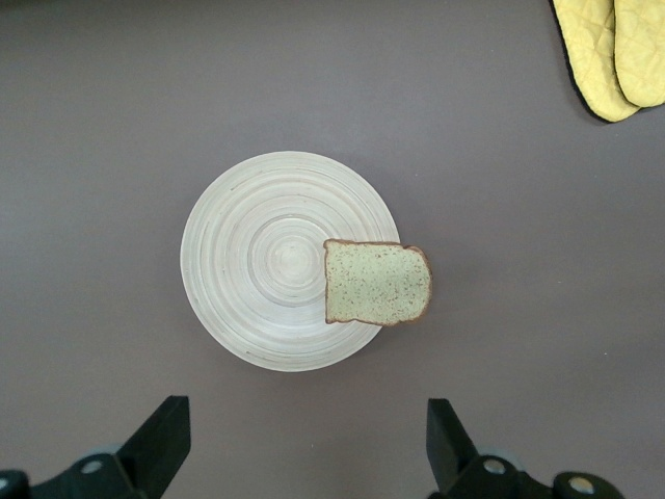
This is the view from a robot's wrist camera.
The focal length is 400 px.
> Write the position of the bread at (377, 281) relative to the camera as x, y, z, in centimetres, using the axes x right, y down, z forward.
(5.5, 3.5, 52.7)
> quick one: x, y, z of the darker crust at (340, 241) from the camera in centimetres? axes x right, y down, z forward.
(0.6, -1.7, 54.7)
